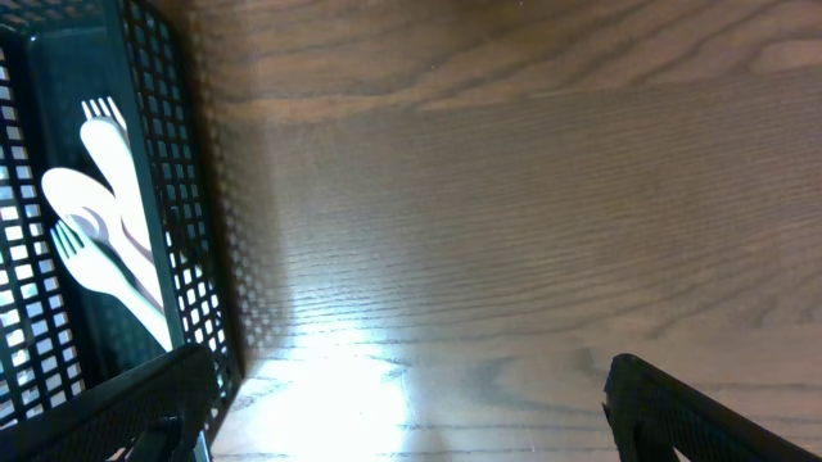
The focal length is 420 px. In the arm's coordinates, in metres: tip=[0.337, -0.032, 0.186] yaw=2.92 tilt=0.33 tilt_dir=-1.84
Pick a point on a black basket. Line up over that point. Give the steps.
Black basket: pixel (90, 49)
Spot straight below the gripper: (404, 249)
Error right in the picture ≈ -0.205 m
Error up in the picture ≈ 0.132 m
Picture right, in the arm's axes = (cos(yaw), sin(yaw)) = (cos(2.92), sin(2.92)) = (-0.976, 0.220)
Picture up, in the arm's axes = (-sin(yaw), cos(yaw)) = (-0.220, -0.976)
Move = error right × picture right + error up × picture up = -0.205 × (-0.976, 0.220) + 0.132 × (-0.220, -0.976) = (0.171, -0.174) m
New position = tip + move = (0.337, -0.032) + (0.171, -0.174) = (0.508, -0.206) m
Length of the move = √(0.171² + (-0.174)²) = 0.244 m
Lined up before the move (within 0.02 m)? 0.244 ≥ 0.02, so no
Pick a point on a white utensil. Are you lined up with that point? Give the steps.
White utensil: pixel (95, 271)
Spot straight below the gripper: (404, 249)
Error right in the picture ≈ -0.197 m
Error up in the picture ≈ -0.011 m
Picture right, in the arm's axes = (cos(yaw), sin(yaw)) = (cos(2.92), sin(2.92)) = (-0.976, 0.220)
Picture up, in the arm's axes = (-sin(yaw), cos(yaw)) = (-0.220, -0.976)
Move = error right × picture right + error up × picture up = -0.197 × (-0.976, 0.220) + (-0.011) × (-0.220, -0.976) = (0.195, -0.033) m
New position = tip + move = (0.337, -0.032) + (0.195, -0.033) = (0.532, -0.065) m
Length of the move = √(0.195² + (-0.033)²) = 0.198 m
Lined up (within 0.02 m)? 0.198 ≥ 0.02, so no
